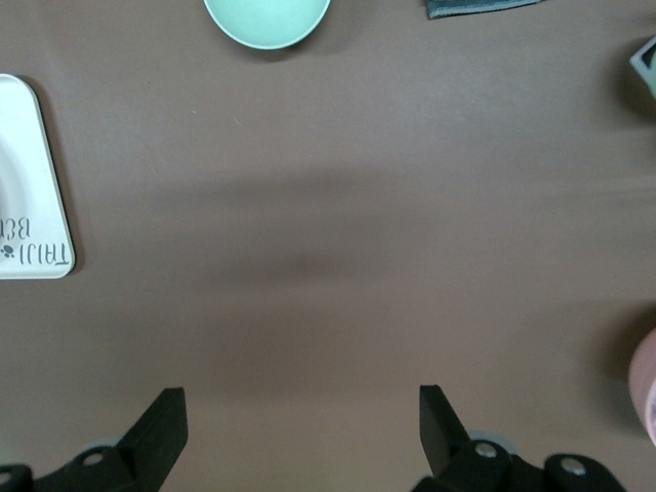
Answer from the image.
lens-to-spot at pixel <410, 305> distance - 51 centimetres
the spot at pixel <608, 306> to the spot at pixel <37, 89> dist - 76 centimetres
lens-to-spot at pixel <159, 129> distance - 49 centimetres
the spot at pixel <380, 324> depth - 52 centimetres
